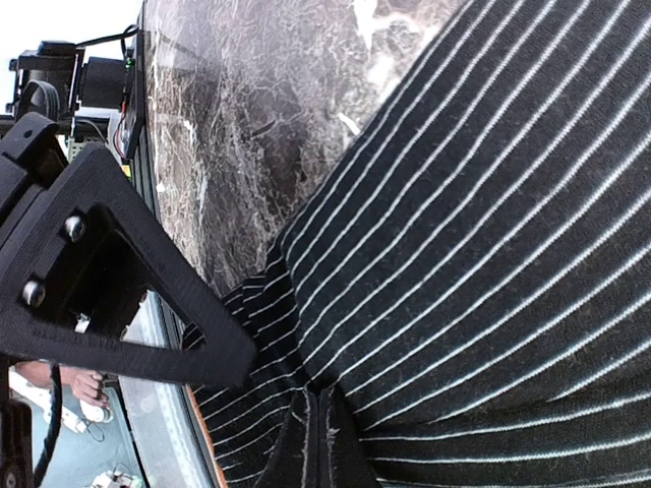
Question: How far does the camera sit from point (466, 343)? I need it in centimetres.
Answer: Roughly 5.7cm

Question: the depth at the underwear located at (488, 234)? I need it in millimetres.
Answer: Roughly 53mm

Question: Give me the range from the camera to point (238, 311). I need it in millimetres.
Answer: Roughly 125mm

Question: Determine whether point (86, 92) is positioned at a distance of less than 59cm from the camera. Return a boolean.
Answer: True

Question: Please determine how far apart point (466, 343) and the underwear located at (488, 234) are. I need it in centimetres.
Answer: Roughly 2.0cm

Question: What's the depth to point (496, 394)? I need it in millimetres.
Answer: Roughly 52mm

